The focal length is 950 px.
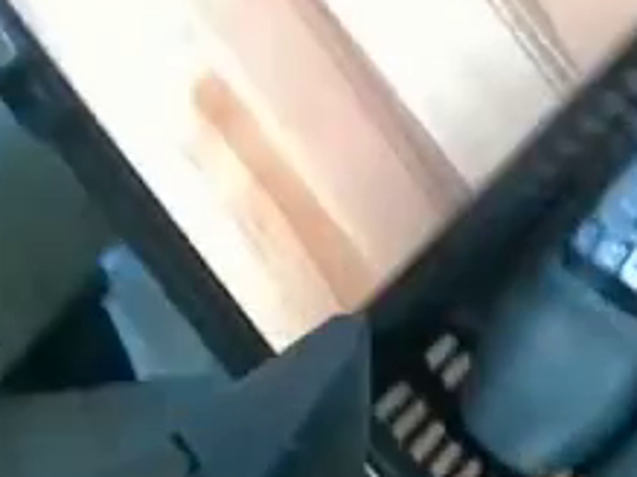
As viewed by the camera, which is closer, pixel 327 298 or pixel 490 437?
pixel 490 437

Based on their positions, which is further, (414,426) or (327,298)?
(327,298)

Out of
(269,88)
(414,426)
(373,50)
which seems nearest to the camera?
(414,426)

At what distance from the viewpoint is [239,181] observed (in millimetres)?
299

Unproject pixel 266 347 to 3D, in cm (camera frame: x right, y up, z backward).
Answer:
(-1.5, -3.5, -31.5)

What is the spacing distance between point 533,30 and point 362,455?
0.162 metres

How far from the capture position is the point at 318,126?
0.277 metres

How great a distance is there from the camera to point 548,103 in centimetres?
23.7

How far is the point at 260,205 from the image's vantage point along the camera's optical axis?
0.298 meters

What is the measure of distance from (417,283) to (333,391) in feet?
0.430

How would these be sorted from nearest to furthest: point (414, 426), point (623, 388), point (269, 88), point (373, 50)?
1. point (623, 388)
2. point (414, 426)
3. point (373, 50)
4. point (269, 88)

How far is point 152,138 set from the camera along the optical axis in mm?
312

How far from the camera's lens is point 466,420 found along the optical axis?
0.229m

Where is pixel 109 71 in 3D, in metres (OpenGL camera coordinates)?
(-0.065, 0.054, -0.312)

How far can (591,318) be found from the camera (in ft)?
0.662

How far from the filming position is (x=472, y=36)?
242 millimetres

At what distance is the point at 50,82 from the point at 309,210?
10.2cm

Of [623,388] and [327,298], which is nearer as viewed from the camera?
[623,388]

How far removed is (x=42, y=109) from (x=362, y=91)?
118mm

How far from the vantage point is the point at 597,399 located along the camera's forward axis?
210 millimetres

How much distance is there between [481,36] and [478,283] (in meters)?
0.068

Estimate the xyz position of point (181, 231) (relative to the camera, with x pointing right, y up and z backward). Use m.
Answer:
(-0.043, 0.003, -0.318)

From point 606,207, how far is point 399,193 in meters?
0.086
